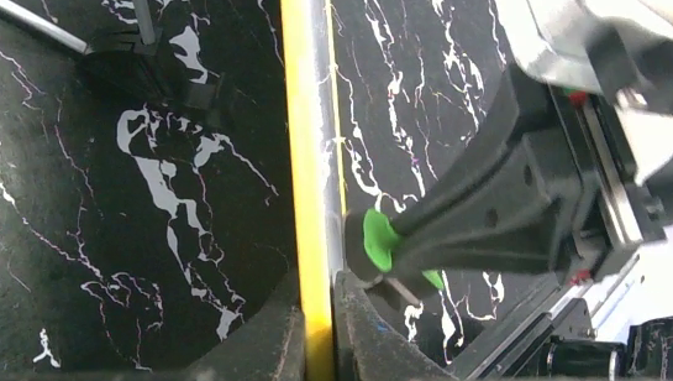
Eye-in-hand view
The distance between the camera and the spot at pixel 213,11 comes out to 27.9 centimetres.
Measured from the camera, the spot at pixel 529,121 is 18.3 centimetres away.
Relative to the camera, the spot at pixel 10,282 sits at a depth of 19.5 centimetres.
Comparing the spot at pixel 143,45 and the spot at pixel 672,147, the more distant object is the spot at pixel 143,45.
The distance from the spot at pixel 672,147 to the spot at pixel 143,45 is 18.6 centimetres.
